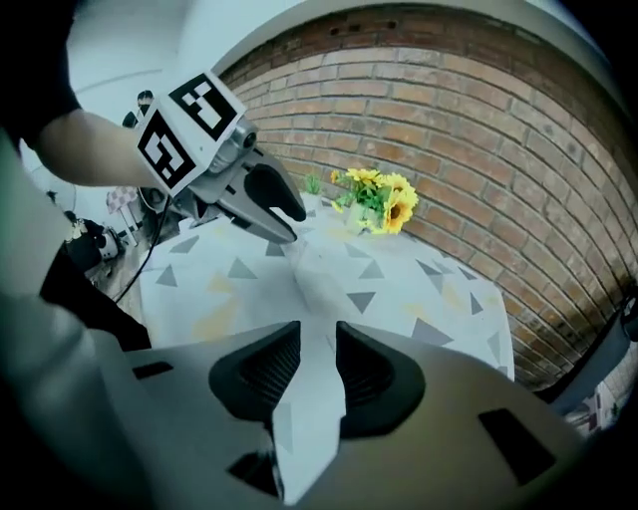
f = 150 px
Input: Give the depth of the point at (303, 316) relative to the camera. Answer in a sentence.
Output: That's 20.6 centimetres.
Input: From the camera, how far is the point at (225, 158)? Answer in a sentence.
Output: It's roughly 10.7 centimetres from the lens.
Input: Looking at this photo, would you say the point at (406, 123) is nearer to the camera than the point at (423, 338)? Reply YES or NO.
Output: NO.
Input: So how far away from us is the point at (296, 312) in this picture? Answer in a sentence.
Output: I'd say 21.0 centimetres.
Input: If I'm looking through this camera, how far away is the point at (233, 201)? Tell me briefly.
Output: 12.3 centimetres.
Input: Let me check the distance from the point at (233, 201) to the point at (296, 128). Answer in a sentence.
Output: It comes to 56.5 centimetres.
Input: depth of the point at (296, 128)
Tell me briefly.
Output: About 48.7 centimetres from the camera.
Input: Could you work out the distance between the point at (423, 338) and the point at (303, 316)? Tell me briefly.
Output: Best guess: 19.0 centimetres.
